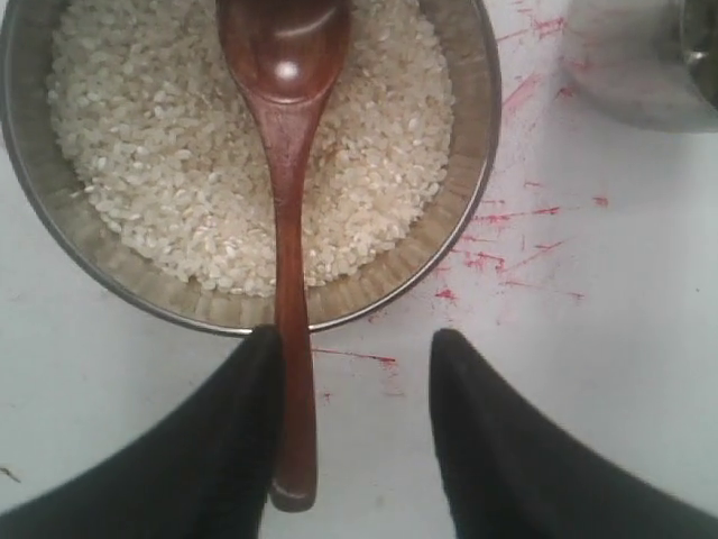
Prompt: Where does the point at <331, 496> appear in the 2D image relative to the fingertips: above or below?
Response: Below.

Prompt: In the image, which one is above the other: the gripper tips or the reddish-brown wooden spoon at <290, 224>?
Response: The reddish-brown wooden spoon at <290, 224>.

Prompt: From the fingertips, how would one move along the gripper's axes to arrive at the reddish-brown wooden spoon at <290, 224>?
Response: Left 0.02 metres, up 0.02 metres, forward 0.06 metres.

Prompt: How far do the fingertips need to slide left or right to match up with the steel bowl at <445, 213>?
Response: Right 0.03 metres.

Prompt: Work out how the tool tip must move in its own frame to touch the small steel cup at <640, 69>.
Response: Right 0.09 metres, up 0.06 metres, forward 0.09 metres.

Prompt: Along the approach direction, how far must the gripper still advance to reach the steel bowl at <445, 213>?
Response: Roughly 0.07 metres.

